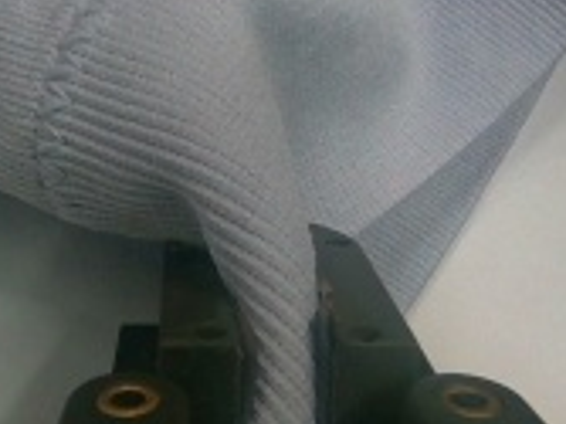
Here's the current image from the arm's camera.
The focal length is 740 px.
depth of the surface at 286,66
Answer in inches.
Approximately 4.3 inches.
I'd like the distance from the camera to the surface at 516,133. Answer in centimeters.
Approximately 15.7 centimeters.
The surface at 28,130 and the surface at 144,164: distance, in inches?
Approximately 0.6 inches.
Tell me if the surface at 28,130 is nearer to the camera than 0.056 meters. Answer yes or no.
No.
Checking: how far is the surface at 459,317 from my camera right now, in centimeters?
Approximately 13.6 centimeters.
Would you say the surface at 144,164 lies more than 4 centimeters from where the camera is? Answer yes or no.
Yes.
